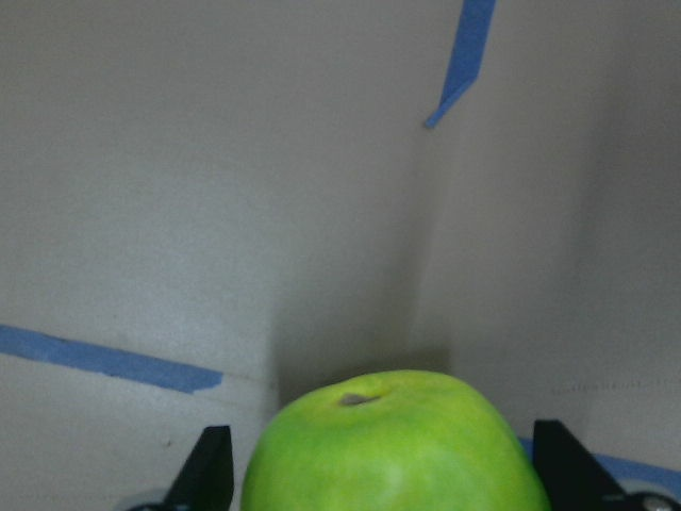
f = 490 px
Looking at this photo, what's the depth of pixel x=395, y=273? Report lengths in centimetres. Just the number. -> 16.3
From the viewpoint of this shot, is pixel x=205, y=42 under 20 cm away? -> Yep
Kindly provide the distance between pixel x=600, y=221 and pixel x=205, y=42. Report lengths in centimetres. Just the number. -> 14.0
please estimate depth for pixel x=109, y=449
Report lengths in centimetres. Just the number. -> 17.2
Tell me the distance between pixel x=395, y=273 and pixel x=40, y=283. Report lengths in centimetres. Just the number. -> 12.0
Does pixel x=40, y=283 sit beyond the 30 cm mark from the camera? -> Nope
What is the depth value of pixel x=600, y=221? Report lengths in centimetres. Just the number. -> 16.0
